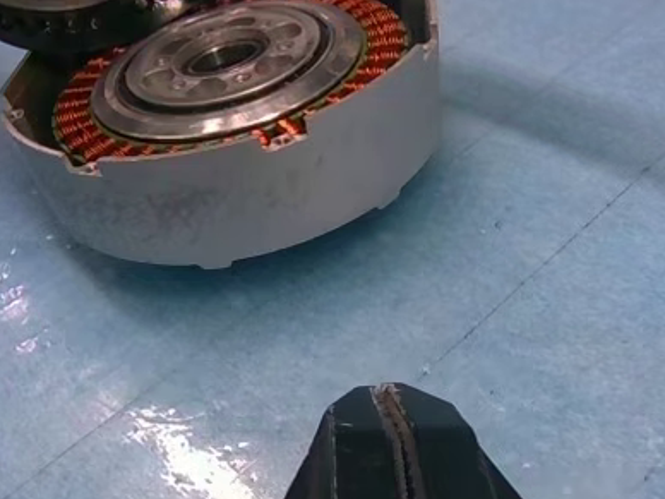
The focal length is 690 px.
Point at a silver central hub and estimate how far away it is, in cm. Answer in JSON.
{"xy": [227, 71], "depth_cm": 15.5}
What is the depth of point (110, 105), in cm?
15.5
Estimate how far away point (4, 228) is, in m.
0.192
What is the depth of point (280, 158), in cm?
13.2
